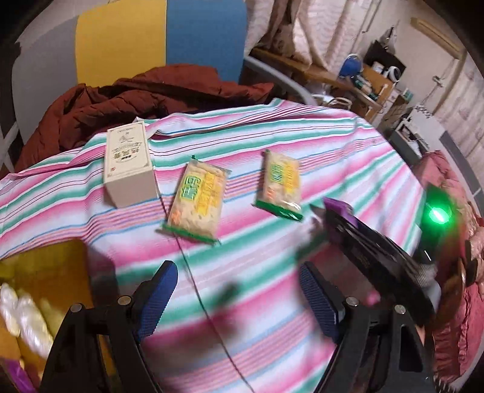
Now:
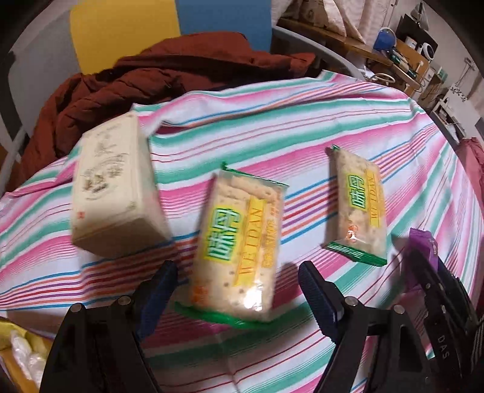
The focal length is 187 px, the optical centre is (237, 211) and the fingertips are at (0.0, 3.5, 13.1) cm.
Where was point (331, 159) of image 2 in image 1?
[264, 158]
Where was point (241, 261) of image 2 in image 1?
[200, 201]
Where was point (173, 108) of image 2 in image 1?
[163, 123]
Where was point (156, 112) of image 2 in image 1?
[152, 125]
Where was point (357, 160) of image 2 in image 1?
[281, 157]
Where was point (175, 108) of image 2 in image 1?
[164, 123]
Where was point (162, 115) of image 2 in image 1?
[155, 127]
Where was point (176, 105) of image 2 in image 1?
[164, 121]
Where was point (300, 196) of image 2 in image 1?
[239, 178]
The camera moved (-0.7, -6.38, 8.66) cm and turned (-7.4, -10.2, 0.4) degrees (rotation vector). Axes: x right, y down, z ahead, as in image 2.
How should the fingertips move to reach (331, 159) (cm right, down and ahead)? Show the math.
In image 1: (264, 158)
Lens distortion: too large to triangulate
Depth ≈ 16.6 cm
Right of the camera ≈ 9.4 cm
Down from the camera ≈ -5.2 cm
Offset = (right, down, depth) - fingertips = (9.4, -5.2, 16.6) - (0.0, 3.5, 13.1) = (9.4, -8.7, 3.5) cm
Would closing now pinch that exact spot? no
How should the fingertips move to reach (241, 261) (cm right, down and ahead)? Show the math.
In image 1: (200, 201)
Lens distortion: small
Corrected for the turn = (200, 201) rotated by (7.4, 10.2, -0.4) degrees = (233, 177)
Shift in y = 177 - 261 = -84 px
Pixels from centre = 177 - 211 = -34 px
Depth = (focal length × move down - pixels from centre × move ahead) / shift = (187 × (-6.38) - (-34) × 8.66) / (-84) = (-1193.06 - (-294.44)) / (-84) = -898.62 / (-84) = 10.7 cm
Right of the camera = (x - centre x) × depth / focal length = (241 - 237) × 10.7 / 187 = 0.2 cm
Down from the camera = (y - centre y) × depth / focal length = (261 - 211) × 10.7 / 187 = 2.9 cm
Offset = (right, down, depth) - fingertips = (0.2, 2.9, 10.7) - (0.0, 3.5, 13.1) = (0.2, -0.6, -2.4) cm
Would closing now pinch that exact spot? maybe
